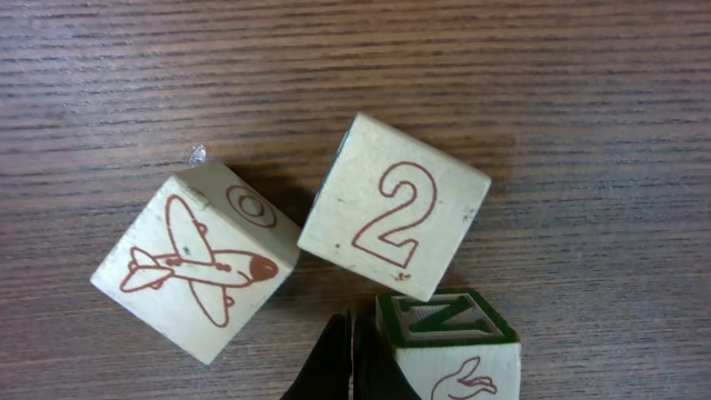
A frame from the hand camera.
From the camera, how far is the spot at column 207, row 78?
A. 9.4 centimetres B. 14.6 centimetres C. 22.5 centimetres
A
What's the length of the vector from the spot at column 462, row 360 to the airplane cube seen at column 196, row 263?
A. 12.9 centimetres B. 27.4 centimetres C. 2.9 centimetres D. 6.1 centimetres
D
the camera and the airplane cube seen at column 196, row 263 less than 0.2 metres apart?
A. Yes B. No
A
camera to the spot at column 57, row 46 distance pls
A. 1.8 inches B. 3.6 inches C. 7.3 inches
B
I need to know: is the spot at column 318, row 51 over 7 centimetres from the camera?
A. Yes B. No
A
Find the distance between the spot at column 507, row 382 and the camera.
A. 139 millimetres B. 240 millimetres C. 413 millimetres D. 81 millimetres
D
